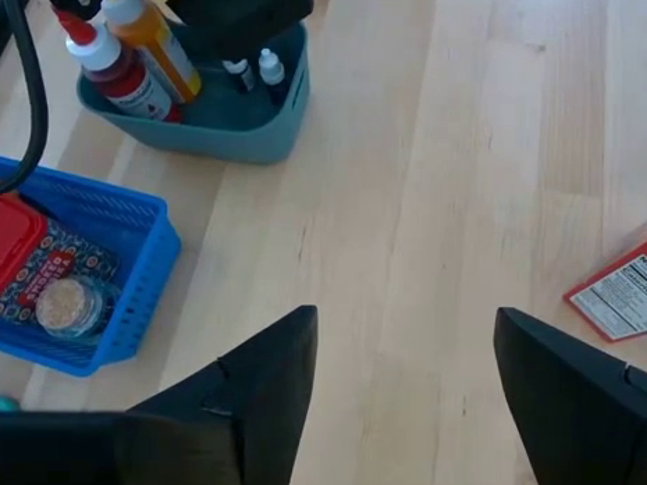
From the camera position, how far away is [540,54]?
13.75 inches

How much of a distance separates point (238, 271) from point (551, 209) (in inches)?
8.98

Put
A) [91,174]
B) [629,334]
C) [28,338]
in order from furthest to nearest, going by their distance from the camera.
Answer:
[91,174] > [28,338] > [629,334]

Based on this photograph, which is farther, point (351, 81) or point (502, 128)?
point (351, 81)

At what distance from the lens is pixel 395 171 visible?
1.101 ft

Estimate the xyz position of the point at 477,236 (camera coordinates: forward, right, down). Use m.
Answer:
(0.309, 0.109, -0.004)

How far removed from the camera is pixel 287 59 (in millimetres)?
348

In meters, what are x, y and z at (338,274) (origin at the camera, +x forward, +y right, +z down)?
(0.317, 0.011, 0.022)

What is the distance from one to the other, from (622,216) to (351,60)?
0.24 meters

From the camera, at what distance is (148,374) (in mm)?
316

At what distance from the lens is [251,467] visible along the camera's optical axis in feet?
0.21

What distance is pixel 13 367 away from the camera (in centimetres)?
33.4

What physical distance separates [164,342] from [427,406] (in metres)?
0.18

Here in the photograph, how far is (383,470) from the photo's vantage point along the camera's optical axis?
27.2 centimetres

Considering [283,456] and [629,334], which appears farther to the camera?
[629,334]

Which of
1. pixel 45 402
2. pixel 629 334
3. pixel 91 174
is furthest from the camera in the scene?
pixel 91 174

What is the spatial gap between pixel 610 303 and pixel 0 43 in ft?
1.77

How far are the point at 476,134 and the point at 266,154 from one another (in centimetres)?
15.9

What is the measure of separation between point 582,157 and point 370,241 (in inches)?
6.62

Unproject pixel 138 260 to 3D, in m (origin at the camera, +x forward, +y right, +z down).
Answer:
(0.281, -0.111, 0.011)

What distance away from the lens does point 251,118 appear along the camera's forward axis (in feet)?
1.21

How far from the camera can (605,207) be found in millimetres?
301

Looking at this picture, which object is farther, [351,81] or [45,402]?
[351,81]
